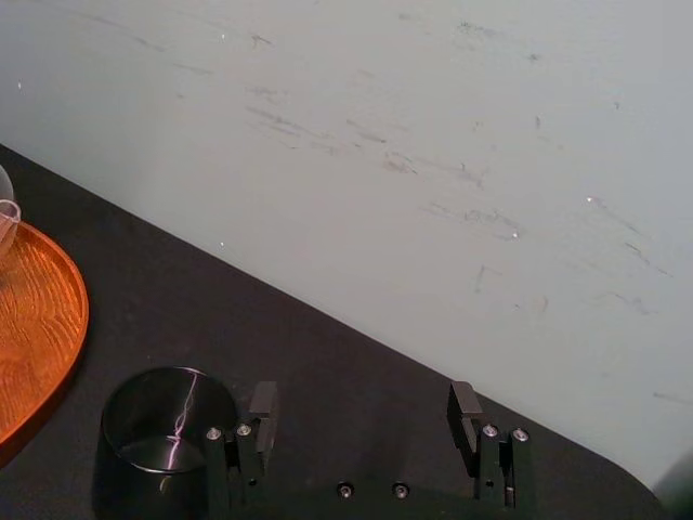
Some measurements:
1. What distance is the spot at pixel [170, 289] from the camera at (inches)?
15
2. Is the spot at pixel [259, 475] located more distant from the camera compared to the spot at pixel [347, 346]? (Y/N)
N
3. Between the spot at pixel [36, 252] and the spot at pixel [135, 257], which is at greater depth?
spot at pixel [135, 257]
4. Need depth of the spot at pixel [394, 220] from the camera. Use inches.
16
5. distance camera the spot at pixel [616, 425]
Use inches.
16
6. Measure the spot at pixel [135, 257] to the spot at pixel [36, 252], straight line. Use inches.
3
